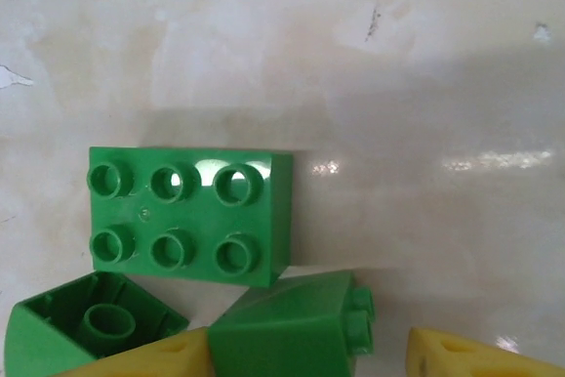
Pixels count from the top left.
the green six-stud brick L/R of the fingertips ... left
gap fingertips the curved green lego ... 0.018 metres
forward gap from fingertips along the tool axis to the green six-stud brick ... 0.012 metres
